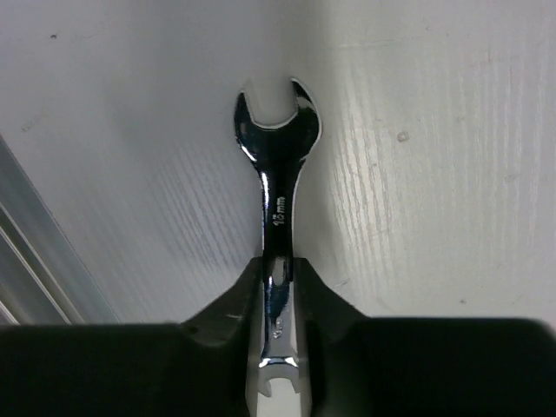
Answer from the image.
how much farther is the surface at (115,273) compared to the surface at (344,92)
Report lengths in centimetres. Roughly 3.6 cm.
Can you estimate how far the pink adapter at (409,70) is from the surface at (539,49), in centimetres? This image doesn't seem to have a pink adapter in it.
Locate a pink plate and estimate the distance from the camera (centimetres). I'd need a view that shows the pink plate, and this one doesn't.
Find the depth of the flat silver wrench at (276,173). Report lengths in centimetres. Its depth is about 12.3 cm.
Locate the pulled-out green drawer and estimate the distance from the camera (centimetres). I'd need a view that shows the pulled-out green drawer, and this one doesn't.
